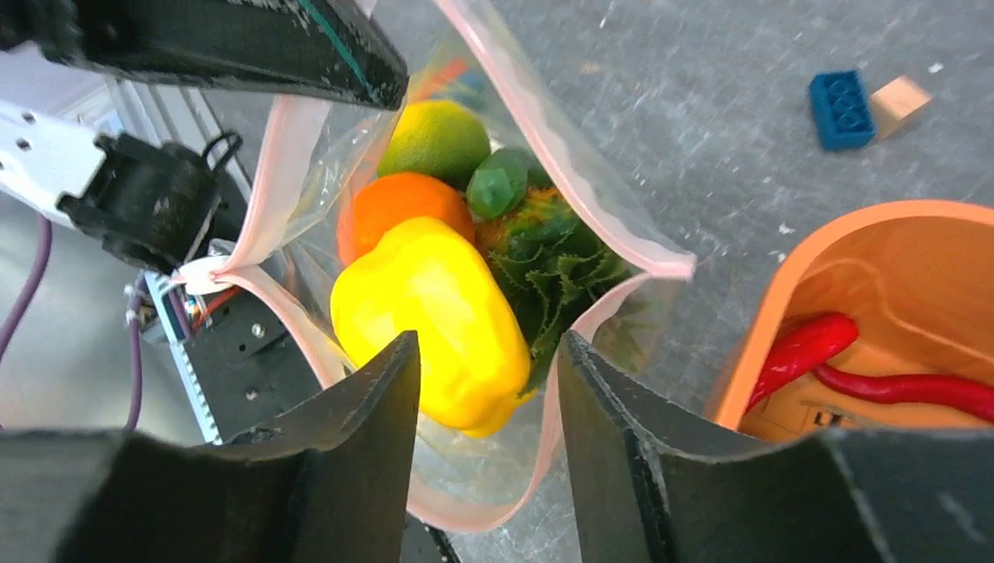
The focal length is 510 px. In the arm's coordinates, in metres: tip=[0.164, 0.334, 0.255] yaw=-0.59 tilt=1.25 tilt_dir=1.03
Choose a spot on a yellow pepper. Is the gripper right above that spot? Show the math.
Yellow pepper: pixel (419, 286)
Going straight down, the gripper lands at: (508, 369)
Offset right in the picture: about -0.032 m
Offset up in the picture: about 0.030 m
Picture right, in the arm's axes = (cos(yaw), sin(yaw)) = (cos(-0.59), sin(-0.59)) = (0.831, -0.556)
Picture up, in the arm's axes = (-sin(yaw), cos(yaw)) = (0.556, 0.831)
Move = offset right * picture right + offset up * picture up = -0.032 * (0.831, -0.556) + 0.030 * (0.556, 0.831) = (-0.010, 0.043) m
Target = tip + move = (0.164, 0.334) + (-0.010, 0.043) = (0.154, 0.377) m
Length of the move = sqrt((-0.010)^2 + 0.043^2) = 0.044 m
Lined up (within 0.02 m)? 0.044 >= 0.02, so no
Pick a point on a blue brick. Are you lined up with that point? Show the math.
Blue brick: pixel (843, 117)
Going straight down, the gripper lands at: (508, 369)
Offset right in the picture: about 0.252 m
Offset up in the picture: about 0.230 m
Picture right, in the arm's axes = (cos(yaw), sin(yaw)) = (cos(-0.59), sin(-0.59)) = (0.831, -0.556)
Picture up, in the arm's axes = (-sin(yaw), cos(yaw)) = (0.556, 0.831)
Move = offset right * picture right + offset up * picture up = 0.252 * (0.831, -0.556) + 0.230 * (0.556, 0.831) = (0.337, 0.051) m
Target = tip + move = (0.164, 0.334) + (0.337, 0.051) = (0.501, 0.385) m
Length of the move = sqrt(0.337^2 + 0.051^2) = 0.341 m
Lined up (within 0.02 m)? 0.341 >= 0.02, so no
